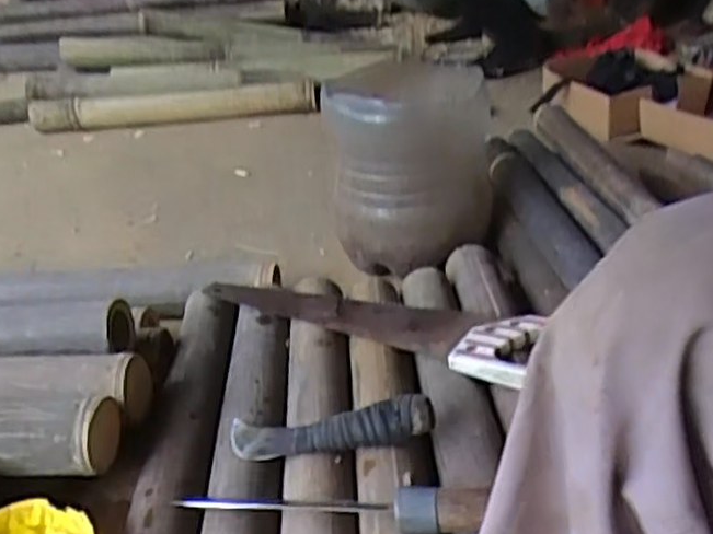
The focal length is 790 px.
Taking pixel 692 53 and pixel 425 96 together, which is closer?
pixel 425 96

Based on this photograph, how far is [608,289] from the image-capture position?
27.3cm

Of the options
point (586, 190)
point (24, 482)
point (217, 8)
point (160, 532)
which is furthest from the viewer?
point (217, 8)

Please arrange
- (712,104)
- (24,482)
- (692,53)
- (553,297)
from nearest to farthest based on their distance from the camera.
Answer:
(24,482) → (553,297) → (712,104) → (692,53)

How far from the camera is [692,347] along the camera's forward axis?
238 mm

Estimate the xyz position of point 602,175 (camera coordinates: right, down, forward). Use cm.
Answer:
(33.7, -12.5, 105.5)

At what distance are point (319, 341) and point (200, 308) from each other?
0.197m

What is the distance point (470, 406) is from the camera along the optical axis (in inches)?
30.59

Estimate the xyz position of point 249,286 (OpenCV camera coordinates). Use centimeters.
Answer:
(-14.5, 2.6, 108.0)

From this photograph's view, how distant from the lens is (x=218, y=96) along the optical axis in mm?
1906

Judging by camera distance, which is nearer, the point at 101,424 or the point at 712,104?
the point at 101,424

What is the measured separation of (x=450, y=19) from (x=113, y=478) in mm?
1559

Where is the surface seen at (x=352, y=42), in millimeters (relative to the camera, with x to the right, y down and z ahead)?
(-10, -611, 2147)

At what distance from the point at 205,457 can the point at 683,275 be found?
0.648 m

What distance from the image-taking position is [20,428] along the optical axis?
0.754 m

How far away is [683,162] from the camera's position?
3.803 feet

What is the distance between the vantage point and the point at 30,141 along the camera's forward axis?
6.359 feet

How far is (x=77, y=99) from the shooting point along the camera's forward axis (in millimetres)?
2023

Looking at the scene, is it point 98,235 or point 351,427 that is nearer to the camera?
point 351,427

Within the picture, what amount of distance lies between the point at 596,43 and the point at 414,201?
79.5 centimetres

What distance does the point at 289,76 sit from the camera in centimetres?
192.4

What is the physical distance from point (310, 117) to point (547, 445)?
1560 mm

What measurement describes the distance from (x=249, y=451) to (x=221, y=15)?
70.53 inches
